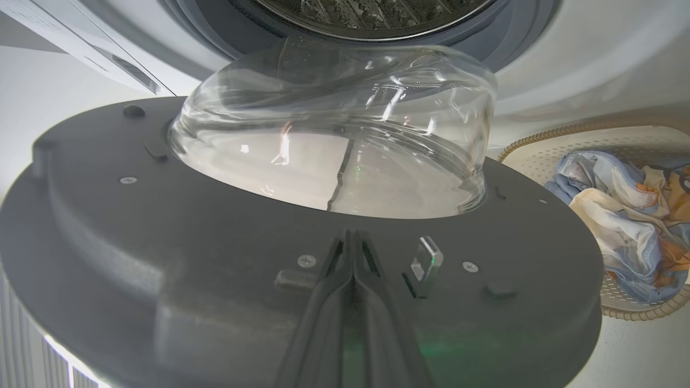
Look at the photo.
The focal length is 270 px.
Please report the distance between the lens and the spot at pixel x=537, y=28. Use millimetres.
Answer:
179 millimetres.
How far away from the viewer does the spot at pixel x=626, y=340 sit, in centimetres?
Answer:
The camera is 36.7 centimetres from the spot at pixel x=626, y=340.
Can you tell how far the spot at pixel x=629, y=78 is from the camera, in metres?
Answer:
Estimated at 0.211 metres.
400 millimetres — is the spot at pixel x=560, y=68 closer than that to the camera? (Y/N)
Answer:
Y
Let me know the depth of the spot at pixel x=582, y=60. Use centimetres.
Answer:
I'd say 21.0 centimetres.
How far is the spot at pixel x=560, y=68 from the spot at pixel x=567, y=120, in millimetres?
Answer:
I get 146 millimetres.
